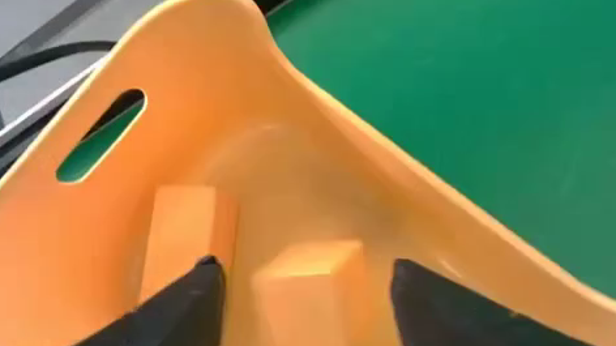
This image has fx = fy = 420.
<question>Would the orange bin located at (230, 42) remain out ahead of the end effector after it moves 8.7 centimeters forward?
A. No
B. Yes</question>
<answer>A</answer>
<question>What lateral offset separates the orange bin located at (230, 42) from the gripper's fingertips?
A. 2.5 centimeters left
B. 2.5 centimeters right</question>
<answer>A</answer>
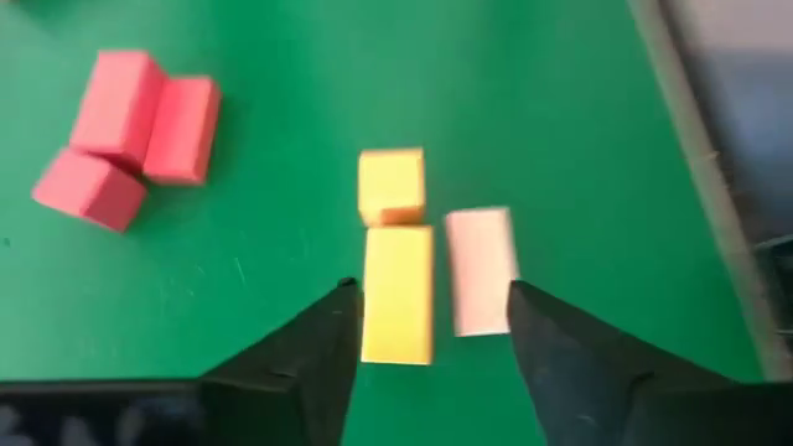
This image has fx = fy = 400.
<question>Would the yellow blocks located at (397, 291) remain out ahead of the end effector after it moves 8.8 centimeters forward?
A. Yes
B. No</question>
<answer>B</answer>
<question>What lateral offset separates the yellow blocks located at (397, 291) from the gripper's fingertips?</question>
<answer>1.2 centimeters left</answer>
